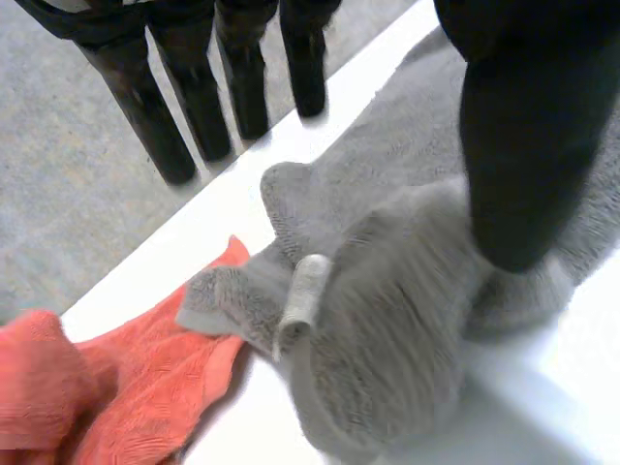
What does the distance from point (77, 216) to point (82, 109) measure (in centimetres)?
17.1

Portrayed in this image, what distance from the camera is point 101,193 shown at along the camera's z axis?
0.629 meters

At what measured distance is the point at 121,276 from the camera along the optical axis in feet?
2.033

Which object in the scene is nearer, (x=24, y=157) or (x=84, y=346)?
(x=84, y=346)

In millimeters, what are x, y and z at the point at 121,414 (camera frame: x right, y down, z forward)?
(-118, 111, 234)

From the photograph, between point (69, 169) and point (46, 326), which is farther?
point (69, 169)

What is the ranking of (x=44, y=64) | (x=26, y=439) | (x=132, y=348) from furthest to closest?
1. (x=44, y=64)
2. (x=132, y=348)
3. (x=26, y=439)

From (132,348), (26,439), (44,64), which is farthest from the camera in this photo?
(44,64)

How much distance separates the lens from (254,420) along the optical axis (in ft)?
0.714

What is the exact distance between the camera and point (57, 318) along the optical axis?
25.0 centimetres

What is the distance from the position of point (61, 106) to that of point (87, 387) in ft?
1.625

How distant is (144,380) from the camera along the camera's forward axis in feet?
0.845

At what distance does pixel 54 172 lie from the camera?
1.939 ft

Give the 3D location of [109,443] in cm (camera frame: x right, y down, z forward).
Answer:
(-11.7, 12.0, 21.8)

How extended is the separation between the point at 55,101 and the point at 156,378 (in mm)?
514

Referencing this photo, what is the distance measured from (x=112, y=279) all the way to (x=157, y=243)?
0.319ft

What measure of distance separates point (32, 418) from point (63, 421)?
19 millimetres

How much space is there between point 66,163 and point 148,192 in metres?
0.128

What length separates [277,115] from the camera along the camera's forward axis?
28.40 inches

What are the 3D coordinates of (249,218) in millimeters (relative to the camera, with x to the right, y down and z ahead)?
(-79, -22, 488)

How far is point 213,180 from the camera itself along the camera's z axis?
2.261 feet

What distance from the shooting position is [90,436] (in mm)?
227
